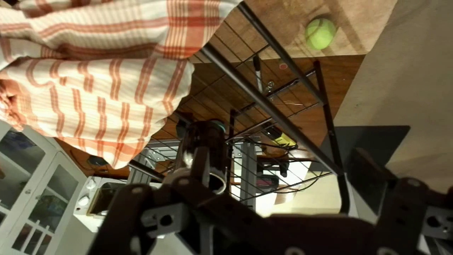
Operator: If the left and right halves of the photo were swapped, would the tennis ball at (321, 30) end up in the left half?
(A) yes (B) no
Robot: A
Operator: To set a sponge in the same half of the image as the tennis ball, should the robot put it in the right or left half?
(A) right (B) left
Robot: A
